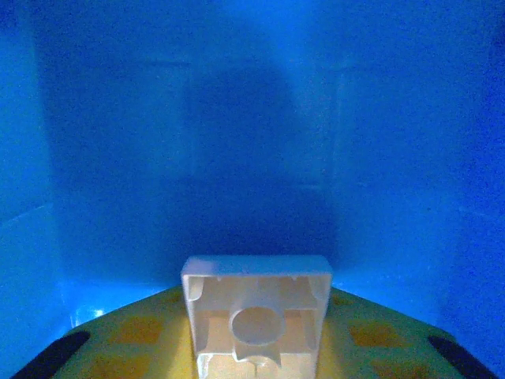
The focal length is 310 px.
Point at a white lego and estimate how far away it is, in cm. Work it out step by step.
Location: (256, 316)
Endpoints: (188, 317), (323, 317)
Size in pixels = 323 - 188 = 135 px
True size ≈ 3.1 cm
Depth = focal length × true size / size in pixels = 310 × 3.1 / 135 = 7.1 cm
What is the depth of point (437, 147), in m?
0.090
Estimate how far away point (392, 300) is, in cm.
10.4
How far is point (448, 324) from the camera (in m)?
0.100
